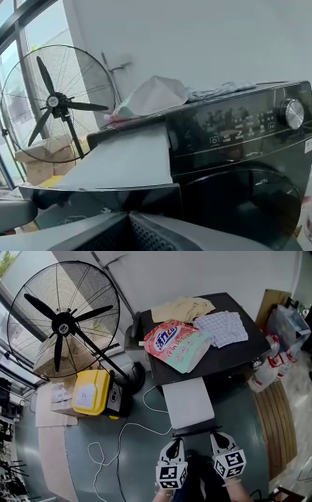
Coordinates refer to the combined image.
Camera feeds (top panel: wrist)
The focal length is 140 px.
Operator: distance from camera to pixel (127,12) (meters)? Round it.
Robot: Somewhere near 0.89m.
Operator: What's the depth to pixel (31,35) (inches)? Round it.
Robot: I'd say 48in.
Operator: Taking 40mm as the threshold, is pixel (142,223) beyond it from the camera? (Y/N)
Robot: Y
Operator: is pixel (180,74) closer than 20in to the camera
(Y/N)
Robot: N
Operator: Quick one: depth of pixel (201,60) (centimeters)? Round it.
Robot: It's roughly 93cm from the lens.
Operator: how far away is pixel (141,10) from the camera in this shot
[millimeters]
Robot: It's roughly 884mm from the lens.
